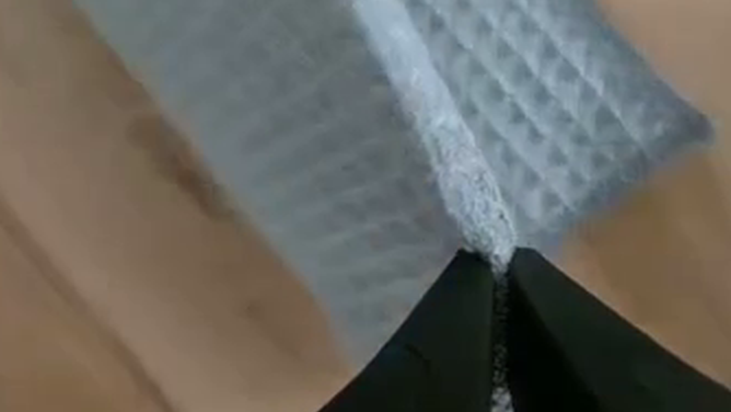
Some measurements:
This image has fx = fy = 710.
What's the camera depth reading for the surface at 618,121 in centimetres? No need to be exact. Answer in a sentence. From where the picture was taken, the surface at 618,121 is about 16 centimetres away.
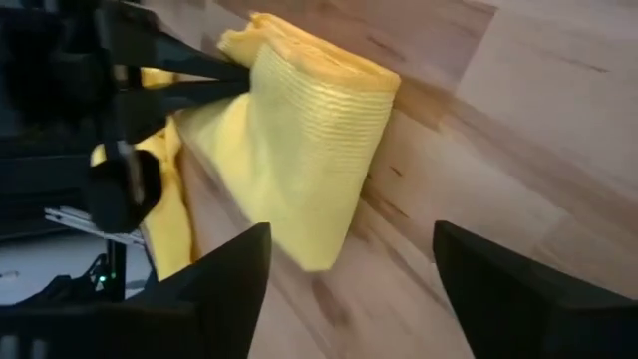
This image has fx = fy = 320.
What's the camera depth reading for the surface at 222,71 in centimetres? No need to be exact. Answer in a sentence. From where the picture was taken, the surface at 222,71 is about 19 centimetres away.
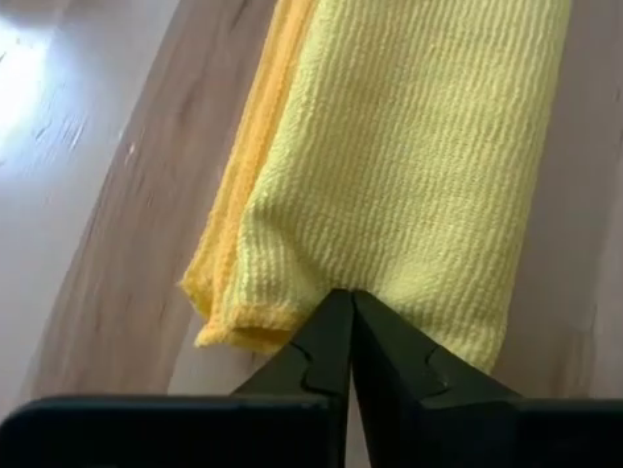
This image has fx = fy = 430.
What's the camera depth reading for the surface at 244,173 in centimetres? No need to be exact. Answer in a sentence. From where the picture was taken, the surface at 244,173 is about 11 centimetres away.
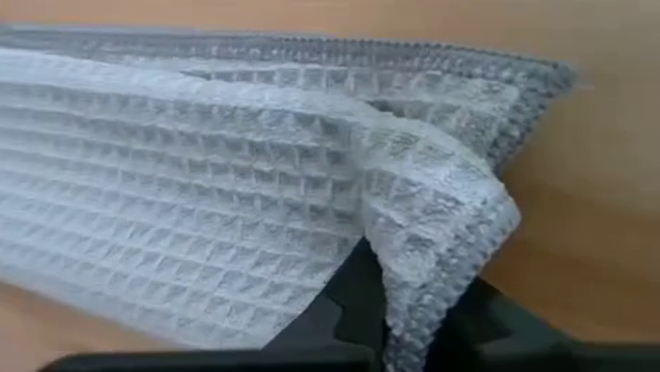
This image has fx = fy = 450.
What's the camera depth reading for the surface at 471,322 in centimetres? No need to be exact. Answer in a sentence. From where the picture was taken, the surface at 471,322 is about 6 centimetres away.
